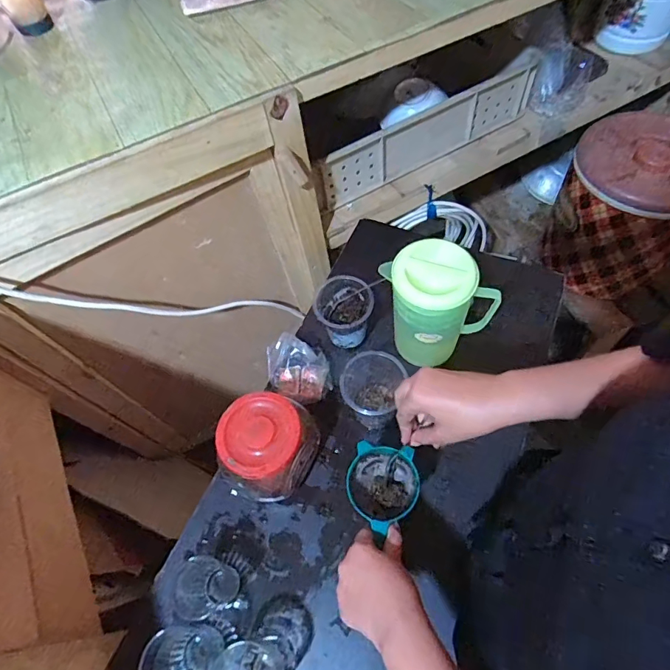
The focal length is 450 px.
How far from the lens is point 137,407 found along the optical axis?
3.494ft

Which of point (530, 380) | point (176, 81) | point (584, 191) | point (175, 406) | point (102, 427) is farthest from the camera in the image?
point (175, 406)

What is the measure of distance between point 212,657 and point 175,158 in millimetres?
647

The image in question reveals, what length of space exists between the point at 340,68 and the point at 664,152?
64.8 cm

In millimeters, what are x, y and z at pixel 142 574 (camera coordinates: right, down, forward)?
(-324, 401, 790)

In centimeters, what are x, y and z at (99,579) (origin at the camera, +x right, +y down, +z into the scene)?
(-38.3, 39.7, 76.7)

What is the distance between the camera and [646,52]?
106.0 centimetres

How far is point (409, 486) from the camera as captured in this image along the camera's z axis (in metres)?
0.560

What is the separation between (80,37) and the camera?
0.754m

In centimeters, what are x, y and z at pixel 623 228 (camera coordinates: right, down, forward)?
(55.5, -20.6, 83.7)

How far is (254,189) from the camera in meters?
0.764

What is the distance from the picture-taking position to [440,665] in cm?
38.7

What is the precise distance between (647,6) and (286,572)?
4.492ft

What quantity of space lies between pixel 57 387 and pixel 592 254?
109.0 cm

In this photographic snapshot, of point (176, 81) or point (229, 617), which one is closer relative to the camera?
point (229, 617)

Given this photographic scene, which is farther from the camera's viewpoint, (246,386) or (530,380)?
(246,386)

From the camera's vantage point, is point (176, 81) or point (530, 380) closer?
point (530, 380)

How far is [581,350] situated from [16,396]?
113.2 centimetres

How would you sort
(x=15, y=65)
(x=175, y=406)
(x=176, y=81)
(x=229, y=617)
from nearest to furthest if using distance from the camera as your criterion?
(x=229, y=617) < (x=176, y=81) < (x=15, y=65) < (x=175, y=406)

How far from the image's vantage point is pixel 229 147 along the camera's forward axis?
0.648m

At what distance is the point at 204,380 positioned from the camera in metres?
1.137

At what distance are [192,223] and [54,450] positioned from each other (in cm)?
46.1

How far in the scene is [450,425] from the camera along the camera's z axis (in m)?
0.437
